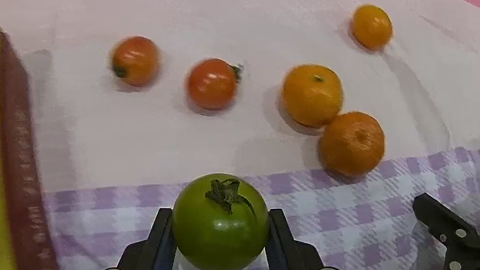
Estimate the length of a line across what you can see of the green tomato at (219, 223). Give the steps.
Actual size ≈ 3.3 cm
Opposite edges: (172, 223), (268, 223)
Size in the image = 268 - 172 = 96 px
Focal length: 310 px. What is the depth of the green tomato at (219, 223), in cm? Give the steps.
Distance = focal length * actual size / size in the image = 310 * 3.3 / 96 = 10.7 cm
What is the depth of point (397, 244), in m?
0.16
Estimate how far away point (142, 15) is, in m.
0.23
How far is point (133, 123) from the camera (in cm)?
18.7
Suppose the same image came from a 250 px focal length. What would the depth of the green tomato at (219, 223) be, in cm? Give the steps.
Distance = focal length * actual size / size in the image = 250 * 3.3 / 96 = 8.6 cm
